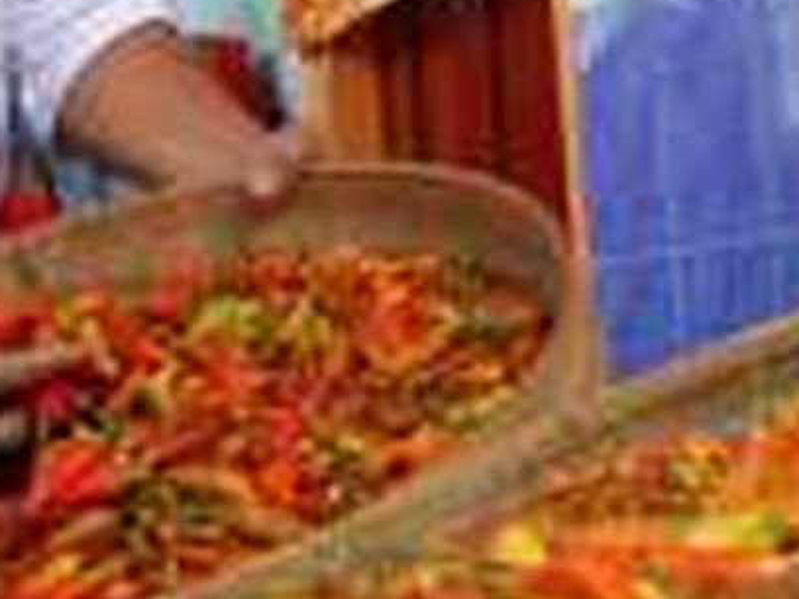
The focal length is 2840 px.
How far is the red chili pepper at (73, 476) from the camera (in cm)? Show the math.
Edges: (24, 497), (122, 479)
Physical span: about 5.7 cm
Span in pixels = sqrt((122 - 24)^2 + (497 - 479)^2) = 100 px
Depth = focal length * physical span / span in pixels = 2840 * 5.7 / 100 = 161.9 cm
